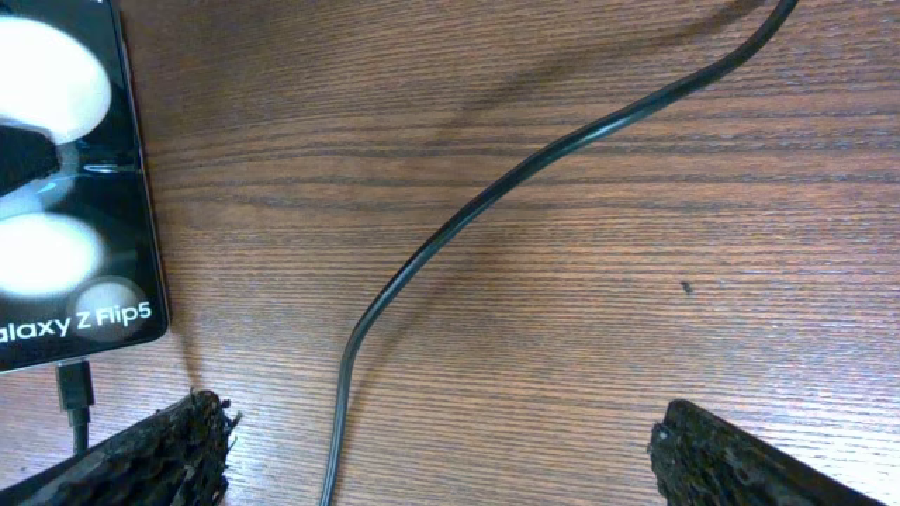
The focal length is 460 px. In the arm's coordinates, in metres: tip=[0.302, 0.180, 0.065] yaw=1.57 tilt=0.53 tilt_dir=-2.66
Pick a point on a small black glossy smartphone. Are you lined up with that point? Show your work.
Small black glossy smartphone: at (82, 290)
Where the gripper would land: (500, 353)
Offset right in the image ≈ -0.175 m
Offset up in the image ≈ 0.021 m
Image right, in the arm's axes = (cos(yaw), sin(yaw)) = (cos(1.57), sin(1.57)) = (0.001, 1.000)
Image up, in the arm's axes = (-sin(yaw), cos(yaw)) = (-1.000, 0.001)
Move = offset right · image right + offset up · image up = -0.175 · (0.001, 1.000) + 0.021 · (-1.000, 0.001) = (-0.021, -0.175) m
Goal = tip + move = (0.302, 0.180) + (-0.021, -0.175) = (0.281, 0.005) m
Length of the move = √((-0.021)² + (-0.175)²) = 0.176 m
Lined up (within 0.02 m)? 0.176 ≥ 0.02, so no
